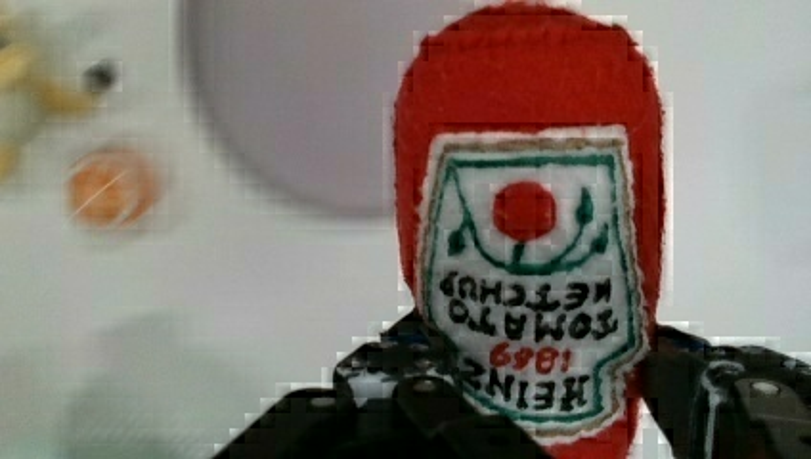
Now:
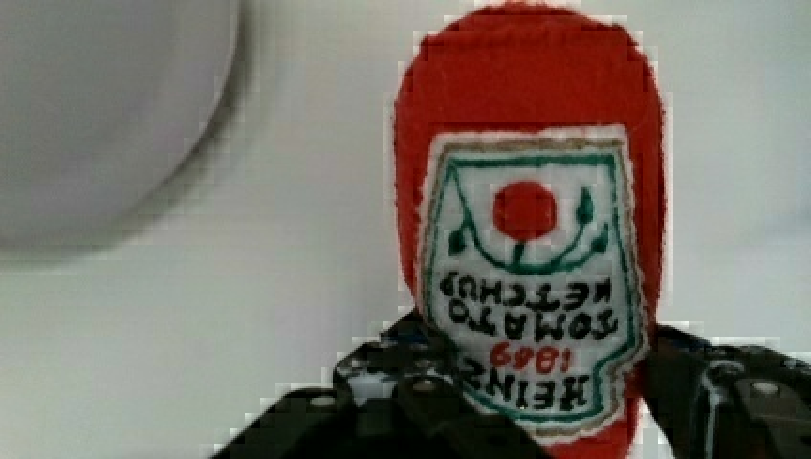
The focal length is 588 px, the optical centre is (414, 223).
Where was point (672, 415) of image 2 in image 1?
on the gripper
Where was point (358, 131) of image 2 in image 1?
[172, 149]
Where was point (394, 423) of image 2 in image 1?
on the gripper
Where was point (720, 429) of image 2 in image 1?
on the gripper
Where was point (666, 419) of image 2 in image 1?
on the gripper
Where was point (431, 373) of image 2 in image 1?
on the gripper
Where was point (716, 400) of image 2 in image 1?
on the gripper
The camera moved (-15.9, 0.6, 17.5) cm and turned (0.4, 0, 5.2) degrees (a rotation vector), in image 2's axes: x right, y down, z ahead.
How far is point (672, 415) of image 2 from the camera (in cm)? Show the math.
In image 1: it moves with the camera, so can't triangulate
Depth by eye ≈ 13.6 cm
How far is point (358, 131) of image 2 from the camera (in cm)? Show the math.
In image 1: (172, 149)
Lens distortion: small
With the camera's turn undone = (172, 149) rotated by (-0.4, 0, -5.2) degrees = (167, 175)
Parallax in x = 167 - 358 = -191 px
Pixels from centre = 167 - 414 = -247 px
Depth = (focal length · move right - pixels from centre · move ahead) / parallax = (588 · (-15.9) - (-247) · 17.5) / (-191) = (-9349.2 - (-4322.5)) / (-191) = -5026.7 / (-191) = 26.3 cm
